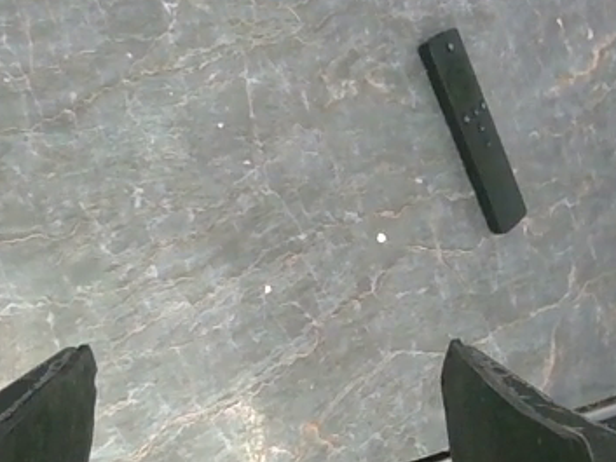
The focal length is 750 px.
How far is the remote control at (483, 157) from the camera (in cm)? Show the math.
Physical size ~ 15.4 cm
Endpoints: (435, 35), (512, 228)
Size in pixels = sqrt((512 - 435)**2 + (228 - 35)**2) = 208 px
Distance from the camera = focal length * physical size / size in pixels = 750 * 15.4 / 208 = 55.5 cm
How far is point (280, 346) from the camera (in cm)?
43.8
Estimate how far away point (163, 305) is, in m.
0.394
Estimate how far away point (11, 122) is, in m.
0.351
